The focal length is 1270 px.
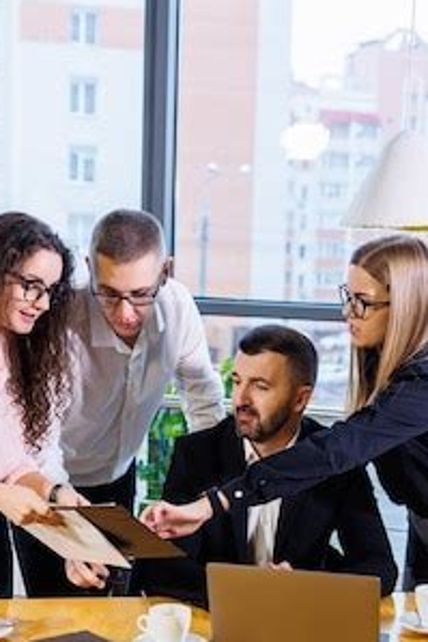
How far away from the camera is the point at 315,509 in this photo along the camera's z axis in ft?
8.17

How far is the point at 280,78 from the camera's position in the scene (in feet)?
16.1

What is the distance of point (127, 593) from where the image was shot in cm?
277

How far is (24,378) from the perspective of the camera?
2.42 meters

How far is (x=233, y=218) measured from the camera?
16.5 feet

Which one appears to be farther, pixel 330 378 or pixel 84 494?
pixel 330 378

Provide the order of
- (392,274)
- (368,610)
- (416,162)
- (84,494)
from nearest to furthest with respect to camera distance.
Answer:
(368,610) < (392,274) < (84,494) < (416,162)

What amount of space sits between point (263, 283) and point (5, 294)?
269 centimetres

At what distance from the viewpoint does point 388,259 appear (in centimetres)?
240

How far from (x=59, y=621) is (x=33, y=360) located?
1.66 feet

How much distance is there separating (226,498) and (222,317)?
2691mm

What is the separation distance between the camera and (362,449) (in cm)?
235

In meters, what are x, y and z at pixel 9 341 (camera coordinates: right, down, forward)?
(-0.39, 0.04, 2.41)

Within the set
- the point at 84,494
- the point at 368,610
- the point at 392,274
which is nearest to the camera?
the point at 368,610

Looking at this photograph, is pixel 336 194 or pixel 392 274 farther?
pixel 336 194

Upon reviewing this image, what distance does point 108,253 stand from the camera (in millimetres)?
2670

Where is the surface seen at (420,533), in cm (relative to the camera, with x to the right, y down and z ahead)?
(43, 44, 263)

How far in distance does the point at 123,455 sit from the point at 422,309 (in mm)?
966

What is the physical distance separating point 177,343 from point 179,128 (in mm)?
2175

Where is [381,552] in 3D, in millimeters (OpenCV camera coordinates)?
(335, 462, 2502)

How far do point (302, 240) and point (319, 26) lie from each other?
79cm

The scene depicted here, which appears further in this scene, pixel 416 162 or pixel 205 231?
pixel 205 231

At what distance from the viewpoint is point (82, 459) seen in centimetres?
304
